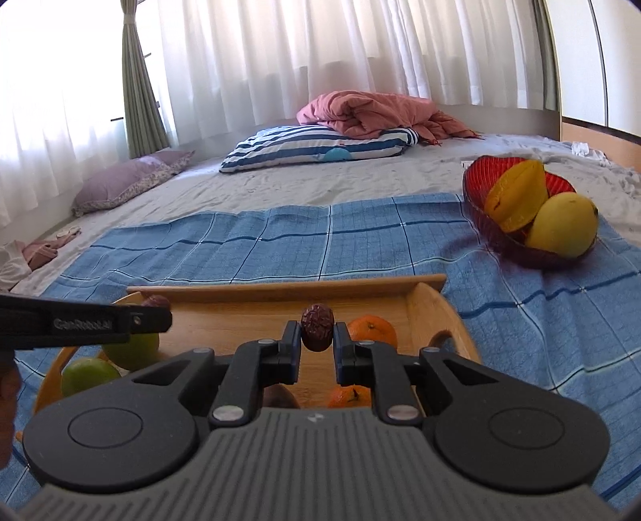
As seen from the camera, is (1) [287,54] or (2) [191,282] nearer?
(2) [191,282]

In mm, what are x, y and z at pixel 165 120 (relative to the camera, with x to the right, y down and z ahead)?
(-877, -784, 1442)

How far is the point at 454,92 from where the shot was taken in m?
1.225

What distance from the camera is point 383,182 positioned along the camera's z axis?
0.662 meters

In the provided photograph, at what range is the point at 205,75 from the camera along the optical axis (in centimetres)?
133.6

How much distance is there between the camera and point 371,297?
0.283m

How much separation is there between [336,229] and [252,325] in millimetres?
220

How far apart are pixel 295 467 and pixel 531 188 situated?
407mm

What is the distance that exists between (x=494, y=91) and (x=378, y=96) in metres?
0.791

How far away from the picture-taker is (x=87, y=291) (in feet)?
1.224

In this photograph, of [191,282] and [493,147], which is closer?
[191,282]

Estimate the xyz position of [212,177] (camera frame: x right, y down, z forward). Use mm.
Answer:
(-396, -295, 1058)

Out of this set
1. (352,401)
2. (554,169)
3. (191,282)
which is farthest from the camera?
(554,169)

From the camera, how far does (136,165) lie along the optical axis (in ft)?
3.942

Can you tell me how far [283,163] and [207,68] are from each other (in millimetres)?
904

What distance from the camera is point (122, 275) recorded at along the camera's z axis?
38.5 centimetres

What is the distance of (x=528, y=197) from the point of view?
0.310m
